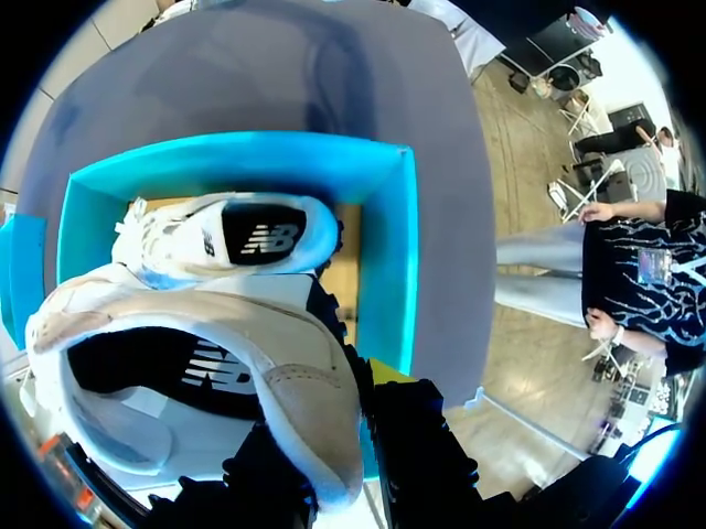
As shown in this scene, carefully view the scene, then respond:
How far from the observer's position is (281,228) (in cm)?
22.6

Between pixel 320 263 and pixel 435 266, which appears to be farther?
pixel 435 266

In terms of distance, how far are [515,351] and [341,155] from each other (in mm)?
1833

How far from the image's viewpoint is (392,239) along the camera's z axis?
0.187 m

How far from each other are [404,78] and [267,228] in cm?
36.2

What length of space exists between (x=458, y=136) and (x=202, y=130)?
415 mm

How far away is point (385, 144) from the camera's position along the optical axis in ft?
0.502

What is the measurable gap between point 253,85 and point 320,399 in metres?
0.413

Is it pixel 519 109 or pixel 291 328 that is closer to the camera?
pixel 291 328

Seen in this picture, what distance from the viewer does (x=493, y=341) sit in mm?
1286

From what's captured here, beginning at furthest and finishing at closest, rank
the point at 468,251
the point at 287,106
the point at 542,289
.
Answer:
the point at 542,289
the point at 468,251
the point at 287,106

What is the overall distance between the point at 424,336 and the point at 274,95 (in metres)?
0.427

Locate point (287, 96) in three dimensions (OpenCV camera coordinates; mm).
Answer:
(-96, -262, 271)

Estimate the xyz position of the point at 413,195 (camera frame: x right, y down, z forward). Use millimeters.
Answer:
(44, -53, 157)

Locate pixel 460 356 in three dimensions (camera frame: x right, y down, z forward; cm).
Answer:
(17.7, 14.1, 33.1)

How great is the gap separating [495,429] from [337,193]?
224.3 centimetres

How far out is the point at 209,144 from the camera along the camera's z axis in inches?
5.18

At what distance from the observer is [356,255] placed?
28.8 centimetres

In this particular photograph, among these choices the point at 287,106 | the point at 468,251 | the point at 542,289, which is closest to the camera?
the point at 287,106

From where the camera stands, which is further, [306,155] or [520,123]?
[520,123]

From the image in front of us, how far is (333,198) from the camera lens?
27.1 cm

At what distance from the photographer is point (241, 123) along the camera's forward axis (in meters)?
0.260

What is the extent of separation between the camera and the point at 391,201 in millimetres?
189
